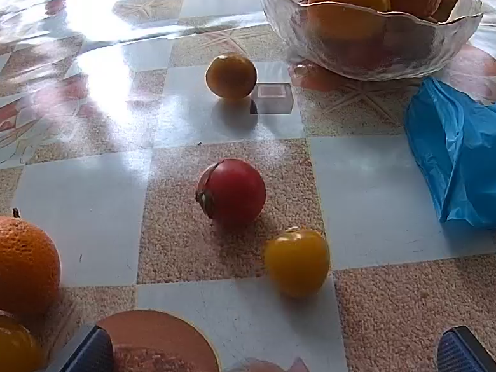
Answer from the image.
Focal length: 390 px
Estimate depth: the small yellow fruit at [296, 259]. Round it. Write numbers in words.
Four inches.
